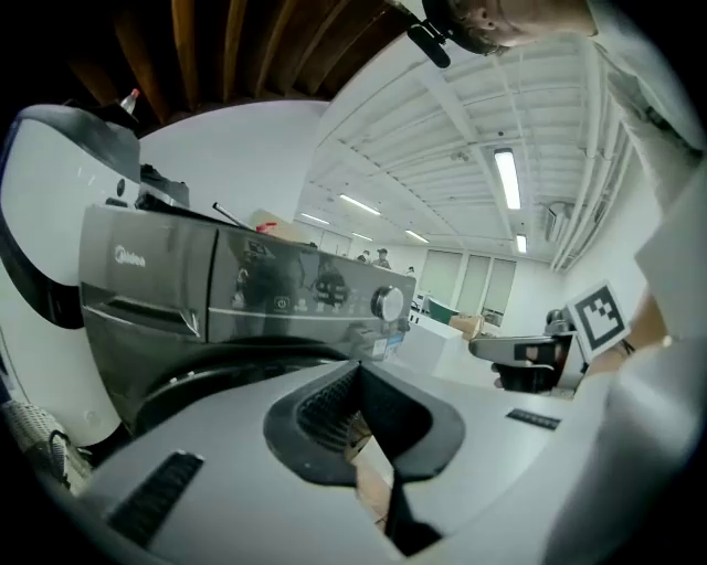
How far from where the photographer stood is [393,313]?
1.041ft

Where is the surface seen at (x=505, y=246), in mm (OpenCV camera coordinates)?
(4032, -936, 3553)

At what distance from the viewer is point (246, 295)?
0.176 metres

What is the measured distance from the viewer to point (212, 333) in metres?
0.157

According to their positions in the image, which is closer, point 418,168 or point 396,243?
point 418,168

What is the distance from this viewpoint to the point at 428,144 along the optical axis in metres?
1.677

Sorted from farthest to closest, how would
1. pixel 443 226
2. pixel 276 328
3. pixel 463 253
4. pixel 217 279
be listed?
pixel 463 253 > pixel 443 226 > pixel 276 328 > pixel 217 279

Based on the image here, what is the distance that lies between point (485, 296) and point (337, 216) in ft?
16.933

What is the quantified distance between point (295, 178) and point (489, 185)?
246.4 centimetres

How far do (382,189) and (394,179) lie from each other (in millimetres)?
478

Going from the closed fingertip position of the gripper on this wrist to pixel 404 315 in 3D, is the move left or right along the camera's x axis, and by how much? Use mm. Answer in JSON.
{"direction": "right", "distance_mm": 107}

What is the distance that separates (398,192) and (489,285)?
3.946m

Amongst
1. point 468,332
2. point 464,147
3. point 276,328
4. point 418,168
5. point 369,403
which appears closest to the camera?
point 369,403

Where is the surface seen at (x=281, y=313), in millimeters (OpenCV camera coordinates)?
(-97, 43, 203)

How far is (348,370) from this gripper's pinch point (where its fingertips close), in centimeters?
2.2

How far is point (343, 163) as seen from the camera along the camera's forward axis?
2620 mm

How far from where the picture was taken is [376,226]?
206.82 inches

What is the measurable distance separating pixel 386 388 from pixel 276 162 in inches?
72.09

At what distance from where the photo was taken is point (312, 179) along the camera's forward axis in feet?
11.286

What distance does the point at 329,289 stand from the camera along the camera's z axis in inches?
9.40

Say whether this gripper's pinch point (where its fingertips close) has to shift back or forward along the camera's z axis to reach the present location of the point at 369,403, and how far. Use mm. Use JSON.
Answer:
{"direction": "back", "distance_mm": 22}

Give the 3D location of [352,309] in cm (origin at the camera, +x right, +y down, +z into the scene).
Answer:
(-0.5, 4.7, 27.1)

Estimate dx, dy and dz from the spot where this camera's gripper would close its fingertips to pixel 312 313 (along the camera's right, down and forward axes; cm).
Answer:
(-7.0, -0.7, 11.9)

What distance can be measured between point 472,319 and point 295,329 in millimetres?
4755

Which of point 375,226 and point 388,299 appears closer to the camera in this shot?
point 388,299

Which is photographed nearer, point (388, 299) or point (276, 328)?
point (276, 328)

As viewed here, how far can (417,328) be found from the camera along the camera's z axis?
214.6cm
